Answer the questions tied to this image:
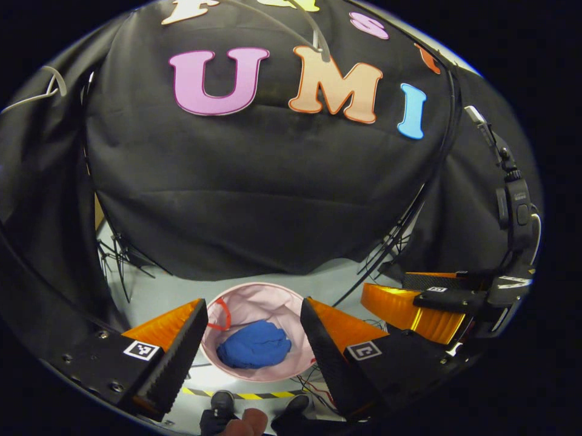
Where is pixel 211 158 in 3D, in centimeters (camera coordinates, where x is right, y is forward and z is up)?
(-23.9, 53.6, 21.1)

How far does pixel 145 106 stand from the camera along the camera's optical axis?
1.222ft

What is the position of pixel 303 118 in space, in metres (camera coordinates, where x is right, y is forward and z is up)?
(0.053, 0.535, 0.352)

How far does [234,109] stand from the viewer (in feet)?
1.530

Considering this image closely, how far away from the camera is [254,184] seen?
24.53 inches

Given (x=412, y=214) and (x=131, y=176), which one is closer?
(x=131, y=176)

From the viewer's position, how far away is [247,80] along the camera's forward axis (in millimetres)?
418

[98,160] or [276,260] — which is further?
[276,260]

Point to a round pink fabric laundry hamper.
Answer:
[255, 303]

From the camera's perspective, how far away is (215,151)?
526mm

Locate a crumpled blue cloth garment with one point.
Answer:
[254, 345]

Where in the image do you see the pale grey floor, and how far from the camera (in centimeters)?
(152, 290), 81.2 centimeters

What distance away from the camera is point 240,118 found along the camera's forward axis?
48.9 centimetres

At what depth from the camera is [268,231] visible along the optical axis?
0.764 metres

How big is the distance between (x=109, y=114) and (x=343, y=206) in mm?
954

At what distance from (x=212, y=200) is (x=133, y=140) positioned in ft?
1.218

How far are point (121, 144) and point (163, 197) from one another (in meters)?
0.273

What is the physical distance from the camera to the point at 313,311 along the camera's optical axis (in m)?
0.128

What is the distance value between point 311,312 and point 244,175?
1.794 feet

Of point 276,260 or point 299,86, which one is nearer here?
point 299,86
